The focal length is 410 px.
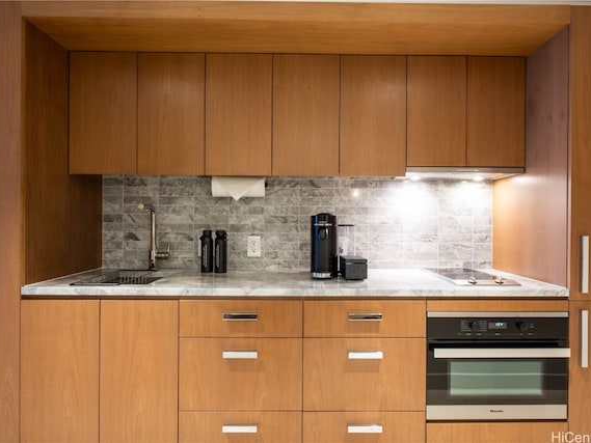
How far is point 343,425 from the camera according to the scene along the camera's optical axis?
6.05 ft

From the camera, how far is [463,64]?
7.14 feet

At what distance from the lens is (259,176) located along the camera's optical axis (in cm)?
230

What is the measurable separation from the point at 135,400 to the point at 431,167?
1.86 m

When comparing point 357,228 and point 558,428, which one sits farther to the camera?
point 357,228

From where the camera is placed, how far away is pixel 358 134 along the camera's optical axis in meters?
2.18

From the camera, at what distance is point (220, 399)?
1849 mm

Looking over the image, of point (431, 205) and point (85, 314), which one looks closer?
point (85, 314)

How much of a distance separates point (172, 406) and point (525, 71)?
2.47 m

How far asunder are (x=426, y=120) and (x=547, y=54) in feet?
2.13

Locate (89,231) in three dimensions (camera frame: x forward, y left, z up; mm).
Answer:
(2416, 1206, -61)

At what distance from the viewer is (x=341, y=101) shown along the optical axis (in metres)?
2.17

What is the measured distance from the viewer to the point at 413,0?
1841 mm

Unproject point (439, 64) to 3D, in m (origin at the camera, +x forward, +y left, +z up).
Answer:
(2.18, -0.78, 0.85)

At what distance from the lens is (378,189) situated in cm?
252

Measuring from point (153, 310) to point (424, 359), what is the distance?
1.25 meters

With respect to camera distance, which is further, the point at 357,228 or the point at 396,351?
the point at 357,228

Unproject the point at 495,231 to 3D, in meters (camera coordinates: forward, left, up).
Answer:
(2.50, -1.25, -0.06)

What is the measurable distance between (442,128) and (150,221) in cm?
180

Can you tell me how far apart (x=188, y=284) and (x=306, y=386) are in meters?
0.72

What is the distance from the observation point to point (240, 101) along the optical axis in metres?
2.18
